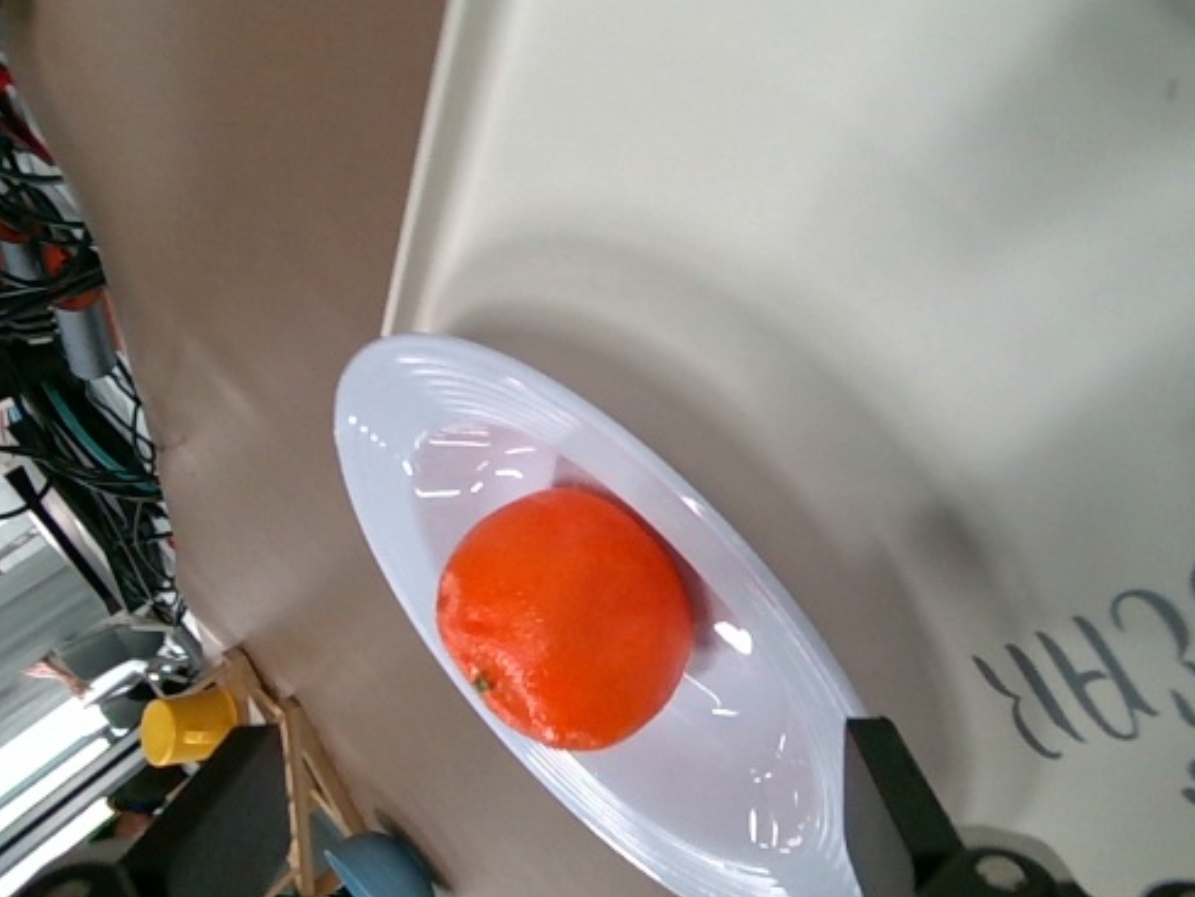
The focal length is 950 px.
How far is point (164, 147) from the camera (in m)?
0.40
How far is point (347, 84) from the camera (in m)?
0.27
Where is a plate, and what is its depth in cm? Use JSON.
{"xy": [718, 800], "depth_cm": 30.1}
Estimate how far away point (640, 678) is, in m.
0.25
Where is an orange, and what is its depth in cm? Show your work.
Pixel: (562, 608)
Edges: (483, 522), (655, 715)
Apparent size = √((655 - 483)² + (715 - 522)²) = 259 px
Real size ≈ 7.2 cm
Depth = focal length · real size / apparent size = 950 · 7.2 / 259 = 26.4 cm
